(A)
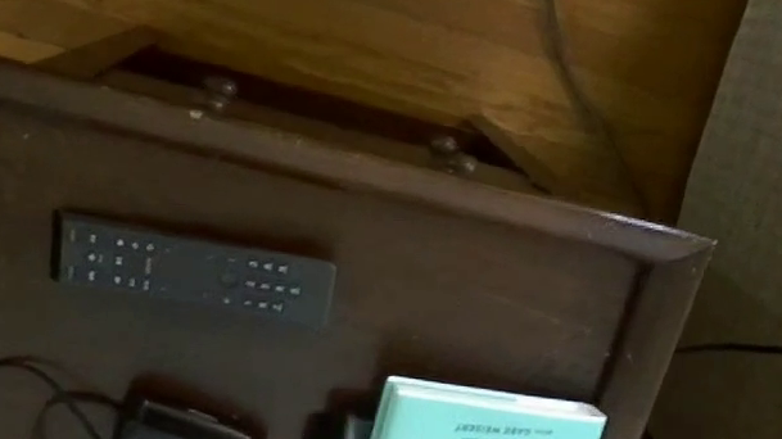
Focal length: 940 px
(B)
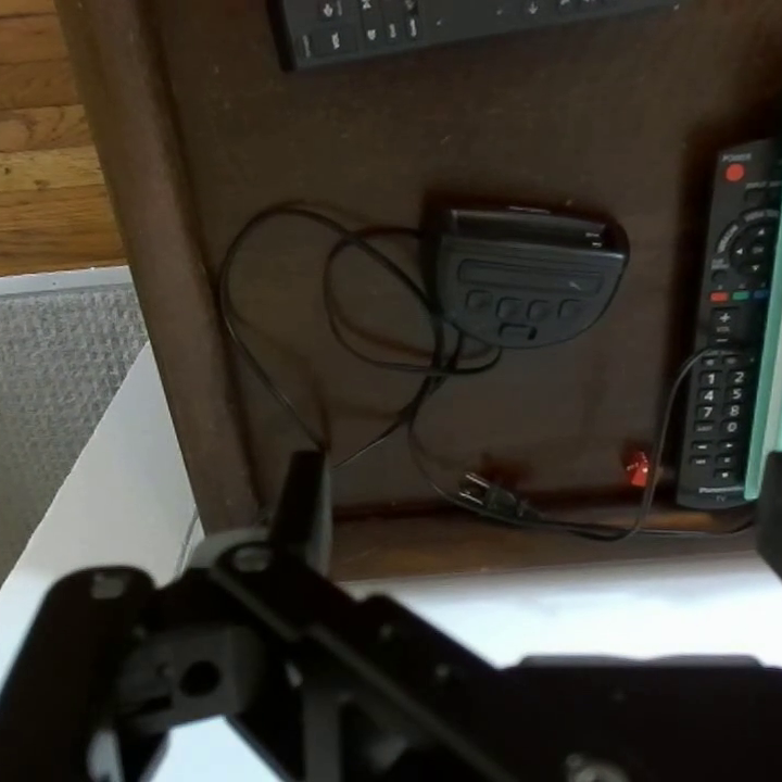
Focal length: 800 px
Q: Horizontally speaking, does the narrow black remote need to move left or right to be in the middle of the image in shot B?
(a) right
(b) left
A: b
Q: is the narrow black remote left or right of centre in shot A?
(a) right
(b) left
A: b
